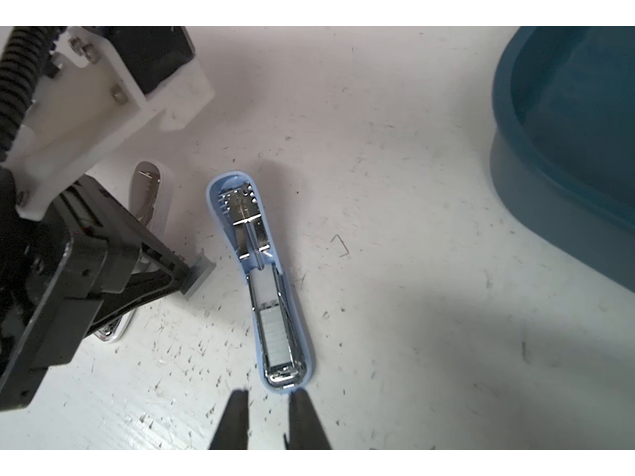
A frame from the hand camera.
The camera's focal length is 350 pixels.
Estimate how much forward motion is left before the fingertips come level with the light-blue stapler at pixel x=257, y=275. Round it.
9 centimeters.

